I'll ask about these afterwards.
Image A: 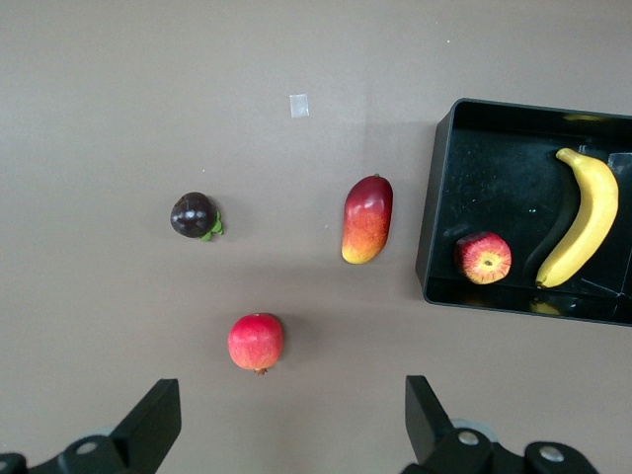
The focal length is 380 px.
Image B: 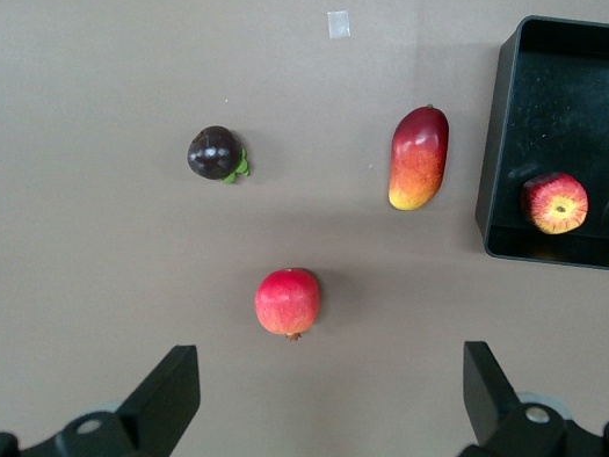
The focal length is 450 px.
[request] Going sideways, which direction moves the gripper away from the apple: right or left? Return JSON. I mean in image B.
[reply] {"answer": "left"}
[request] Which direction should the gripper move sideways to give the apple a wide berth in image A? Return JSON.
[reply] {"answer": "left"}
